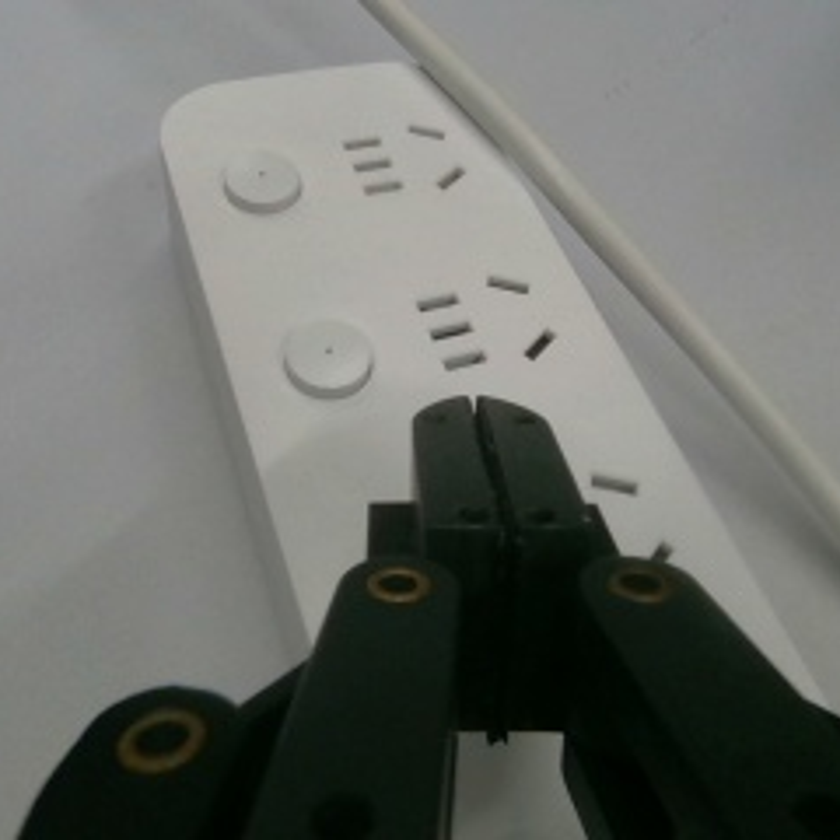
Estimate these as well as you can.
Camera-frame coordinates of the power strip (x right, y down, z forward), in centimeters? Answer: [0.0, -2.2, 13.5]
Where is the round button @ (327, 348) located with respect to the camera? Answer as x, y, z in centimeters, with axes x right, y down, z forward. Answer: [-1.1, -1.2, 12.6]
